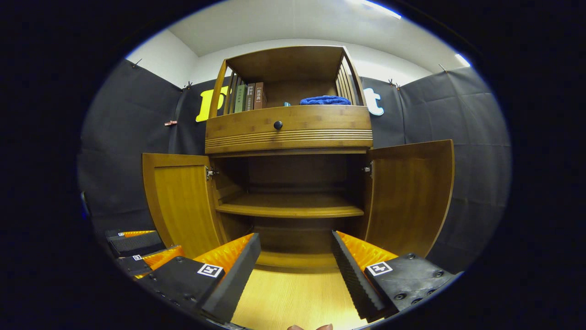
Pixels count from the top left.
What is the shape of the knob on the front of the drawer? The knob on the drawer is round.
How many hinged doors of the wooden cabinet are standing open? Two doors
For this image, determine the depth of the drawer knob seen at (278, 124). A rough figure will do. Roughly 39 centimeters.
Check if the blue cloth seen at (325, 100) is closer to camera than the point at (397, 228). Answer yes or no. no
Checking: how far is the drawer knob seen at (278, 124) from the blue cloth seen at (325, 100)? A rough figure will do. approx 24 centimeters
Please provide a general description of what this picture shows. The picture shows a wide-angle view of a wooden cabinet with its lower doors open, books and a blue cloth in its upper compartment, and black and orange gripper fingers in the foreground.
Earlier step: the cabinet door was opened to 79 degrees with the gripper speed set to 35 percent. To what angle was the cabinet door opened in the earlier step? 79 degrees
